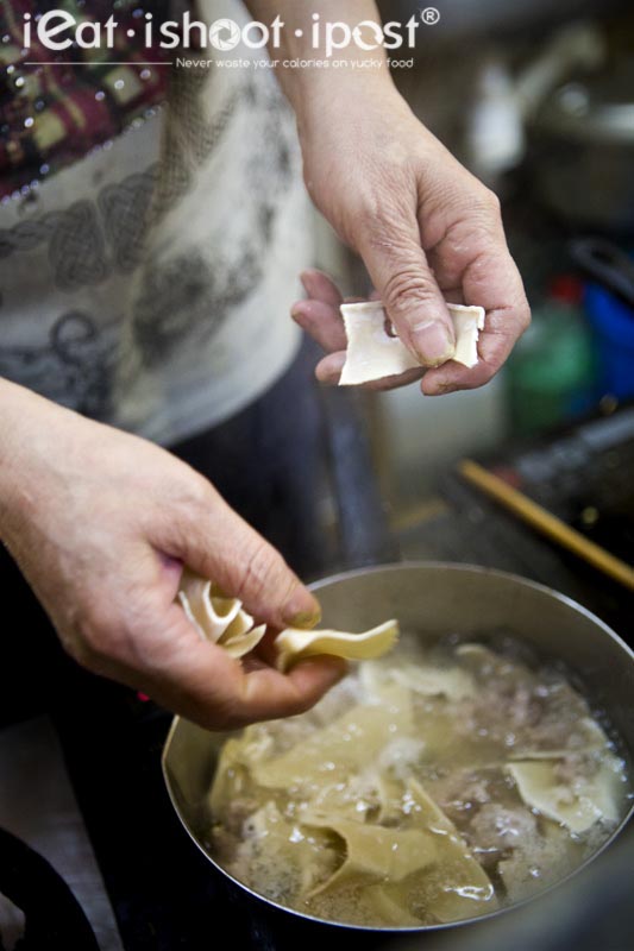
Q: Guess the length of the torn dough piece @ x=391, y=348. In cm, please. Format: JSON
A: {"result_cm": 5}
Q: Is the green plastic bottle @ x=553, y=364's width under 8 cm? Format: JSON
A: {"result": true}
